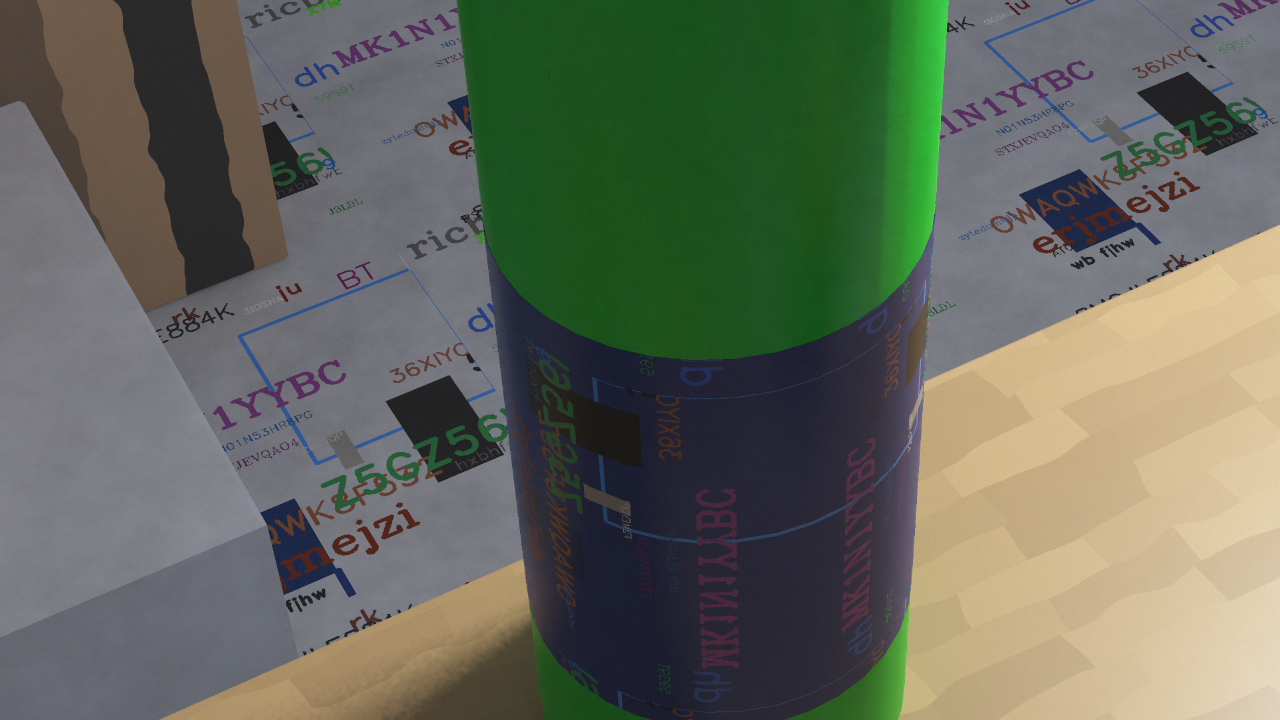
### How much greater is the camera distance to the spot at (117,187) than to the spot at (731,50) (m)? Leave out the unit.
1.50

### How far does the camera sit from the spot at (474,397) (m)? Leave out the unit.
1.90

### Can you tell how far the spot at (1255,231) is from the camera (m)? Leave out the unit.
1.99

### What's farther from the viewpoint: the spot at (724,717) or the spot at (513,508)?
spot at (513,508)

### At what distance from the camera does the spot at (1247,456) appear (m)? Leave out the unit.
0.62

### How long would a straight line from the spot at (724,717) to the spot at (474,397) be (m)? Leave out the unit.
1.39

